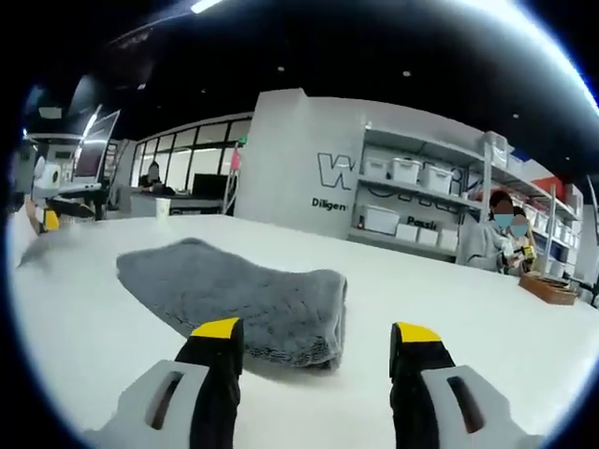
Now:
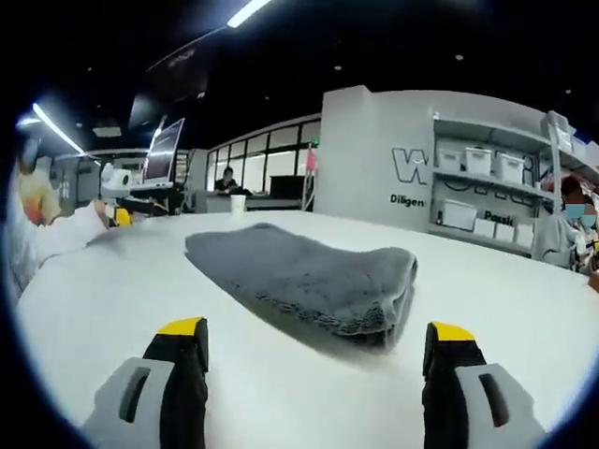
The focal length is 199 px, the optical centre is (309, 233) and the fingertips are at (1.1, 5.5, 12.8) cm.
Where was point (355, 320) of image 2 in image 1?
[304, 354]
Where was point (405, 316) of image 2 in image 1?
[343, 338]
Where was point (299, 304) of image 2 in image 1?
[249, 341]
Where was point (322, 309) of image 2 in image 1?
[271, 345]
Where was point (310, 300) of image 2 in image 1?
[257, 335]
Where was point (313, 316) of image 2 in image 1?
[264, 353]
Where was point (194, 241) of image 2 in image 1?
[124, 261]
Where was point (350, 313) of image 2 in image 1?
[297, 347]
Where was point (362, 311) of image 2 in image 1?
[308, 344]
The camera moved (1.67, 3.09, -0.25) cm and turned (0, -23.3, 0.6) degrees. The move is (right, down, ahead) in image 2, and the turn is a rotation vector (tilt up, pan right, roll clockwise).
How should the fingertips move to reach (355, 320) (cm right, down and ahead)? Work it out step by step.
Match in image 1: (304, 354)
Lens distortion: too large to triangulate
Depth by eye ~ 12.7 cm
Right of the camera ~ 3.2 cm
Down from the camera ~ 6.1 cm
From the fingertips = (right, down, depth) - fingertips = (3.2, 6.1, 12.7) - (1.1, 5.5, 12.8) = (2.1, 0.6, -0.1) cm
Would closing now pinch that exact spot? maybe
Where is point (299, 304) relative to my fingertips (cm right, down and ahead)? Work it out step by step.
Match in image 1: (249, 341)
Lens distortion: too large to triangulate
Depth by eye ~ 15.6 cm
Right of the camera ~ -0.8 cm
Down from the camera ~ 5.8 cm
From the fingertips = (right, down, depth) - fingertips = (-0.8, 5.8, 15.6) - (1.1, 5.5, 12.8) = (-1.9, 0.3, 2.8) cm
Would closing now pinch that exact spot? no
